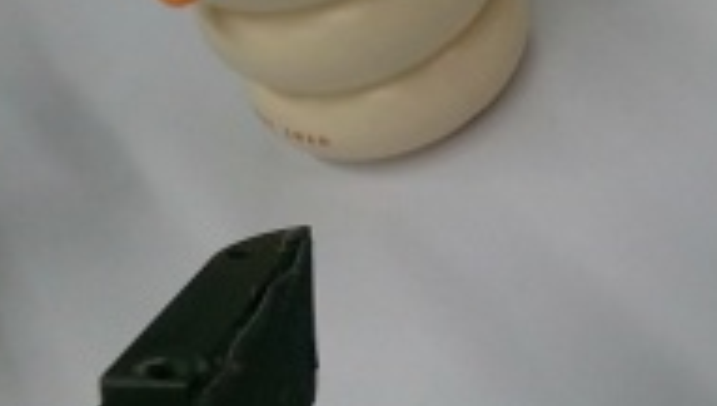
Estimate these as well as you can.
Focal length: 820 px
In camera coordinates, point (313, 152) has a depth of 10.7 inches.
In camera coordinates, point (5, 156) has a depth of 14.4 inches.
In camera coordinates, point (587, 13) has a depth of 11.0 inches.
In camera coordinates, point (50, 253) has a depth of 12.5 inches.
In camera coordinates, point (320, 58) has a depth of 9.3 inches.
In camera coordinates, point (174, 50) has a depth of 14.3 inches.
